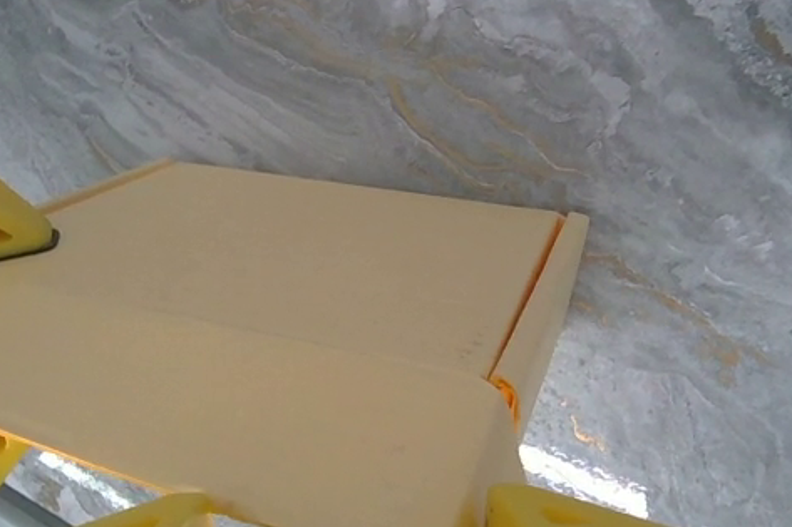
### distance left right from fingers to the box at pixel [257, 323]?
left by 0.018 m

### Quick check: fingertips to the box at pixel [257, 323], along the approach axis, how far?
0.047 m

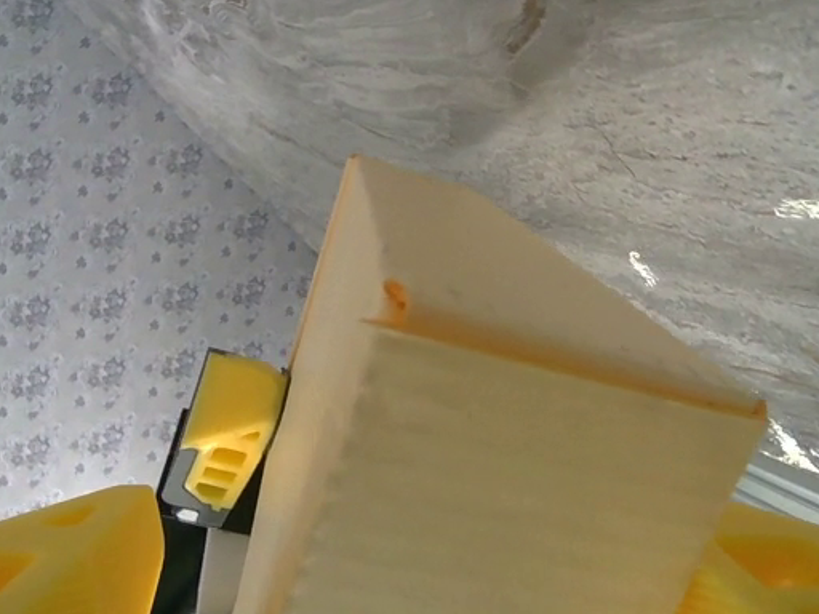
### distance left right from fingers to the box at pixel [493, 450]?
right by 0.010 m

